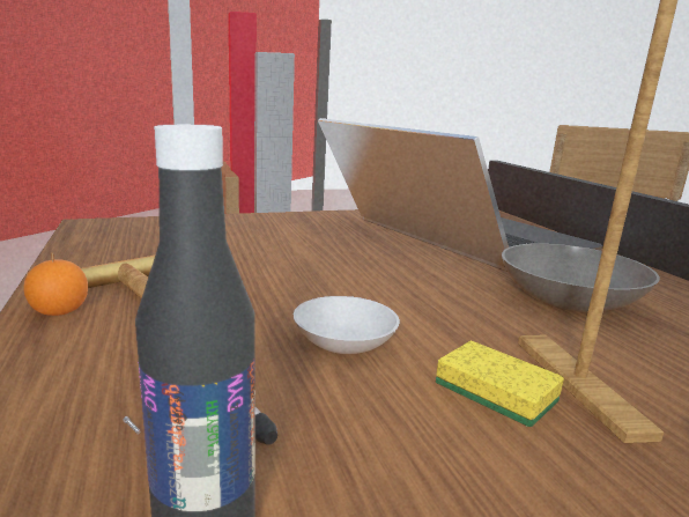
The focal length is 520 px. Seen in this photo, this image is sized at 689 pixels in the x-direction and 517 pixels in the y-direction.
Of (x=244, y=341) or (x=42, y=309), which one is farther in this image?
(x=42, y=309)

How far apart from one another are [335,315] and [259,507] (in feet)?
0.89

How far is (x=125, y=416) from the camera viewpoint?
0.38 metres

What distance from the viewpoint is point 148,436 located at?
257 mm

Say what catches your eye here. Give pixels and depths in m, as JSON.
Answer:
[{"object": "plug", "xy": [265, 428], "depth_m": 0.369}, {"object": "bowl", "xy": [346, 323], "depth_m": 0.567}, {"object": "laptop", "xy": [430, 190], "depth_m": 0.800}]

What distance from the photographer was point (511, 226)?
39.61 inches

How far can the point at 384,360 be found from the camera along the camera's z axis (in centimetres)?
50.9

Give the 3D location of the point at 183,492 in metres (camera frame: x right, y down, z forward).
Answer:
(-0.083, 0.120, 0.257)

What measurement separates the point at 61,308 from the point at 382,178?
544 millimetres

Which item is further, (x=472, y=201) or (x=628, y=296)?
(x=472, y=201)

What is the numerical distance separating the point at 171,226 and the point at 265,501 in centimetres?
19.6

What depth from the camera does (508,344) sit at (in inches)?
22.10

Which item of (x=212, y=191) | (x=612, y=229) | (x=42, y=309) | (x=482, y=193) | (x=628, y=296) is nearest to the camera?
(x=212, y=191)

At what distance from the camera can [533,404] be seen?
0.42m

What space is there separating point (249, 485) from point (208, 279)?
12.5 centimetres

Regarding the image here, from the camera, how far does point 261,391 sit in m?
0.44

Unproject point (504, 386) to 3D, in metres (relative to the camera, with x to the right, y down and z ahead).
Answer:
(0.128, 0.104, 0.432)

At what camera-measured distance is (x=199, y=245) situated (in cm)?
23.2
